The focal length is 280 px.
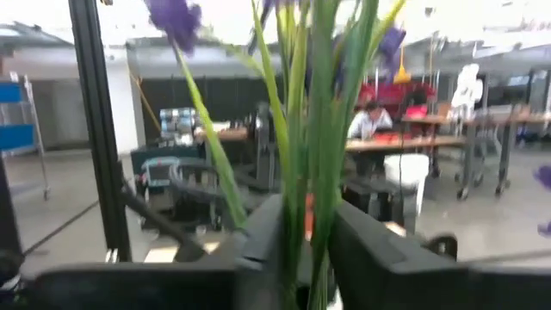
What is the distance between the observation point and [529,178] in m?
4.03

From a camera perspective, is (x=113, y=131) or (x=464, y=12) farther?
(x=464, y=12)

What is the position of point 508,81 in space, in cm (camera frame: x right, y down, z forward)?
(360.8, -117.0, 429.4)

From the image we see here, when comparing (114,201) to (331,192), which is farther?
(114,201)

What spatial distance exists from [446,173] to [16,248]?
17.362 ft

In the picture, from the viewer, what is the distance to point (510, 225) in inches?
105.36

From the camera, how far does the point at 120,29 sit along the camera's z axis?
4.04 m

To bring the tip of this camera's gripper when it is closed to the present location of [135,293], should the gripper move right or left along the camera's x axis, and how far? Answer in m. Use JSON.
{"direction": "left", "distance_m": 0.029}

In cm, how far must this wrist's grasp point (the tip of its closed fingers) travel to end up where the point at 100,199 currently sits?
57.2

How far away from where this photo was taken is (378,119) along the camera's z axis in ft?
11.73

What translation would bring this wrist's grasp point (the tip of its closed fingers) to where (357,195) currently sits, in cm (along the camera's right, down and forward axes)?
(65.8, 30.7, 219.0)

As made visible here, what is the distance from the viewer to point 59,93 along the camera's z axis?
3.87 m

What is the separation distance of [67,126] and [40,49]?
1039mm

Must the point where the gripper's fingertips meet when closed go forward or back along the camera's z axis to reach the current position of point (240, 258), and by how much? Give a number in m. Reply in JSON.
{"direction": "back", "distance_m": 0.050}

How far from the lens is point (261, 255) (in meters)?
0.06

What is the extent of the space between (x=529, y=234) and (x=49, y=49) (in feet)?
18.93

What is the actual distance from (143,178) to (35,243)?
48.64 inches

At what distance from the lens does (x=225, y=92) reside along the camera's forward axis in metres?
4.01

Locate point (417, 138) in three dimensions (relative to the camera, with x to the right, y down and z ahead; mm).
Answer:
(1745, -227, 3447)

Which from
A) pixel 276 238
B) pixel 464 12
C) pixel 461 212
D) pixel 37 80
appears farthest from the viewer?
pixel 464 12

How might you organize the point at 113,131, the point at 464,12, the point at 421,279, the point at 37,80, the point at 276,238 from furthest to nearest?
the point at 464,12 → the point at 37,80 → the point at 113,131 → the point at 276,238 → the point at 421,279

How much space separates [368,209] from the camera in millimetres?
2276

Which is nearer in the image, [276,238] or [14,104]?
[276,238]

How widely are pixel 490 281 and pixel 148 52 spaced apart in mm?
4777

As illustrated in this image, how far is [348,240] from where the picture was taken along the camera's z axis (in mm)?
77

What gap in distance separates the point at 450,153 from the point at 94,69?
4.64m

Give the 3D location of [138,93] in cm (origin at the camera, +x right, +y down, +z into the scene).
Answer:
(-208.3, -94.8, 416.4)
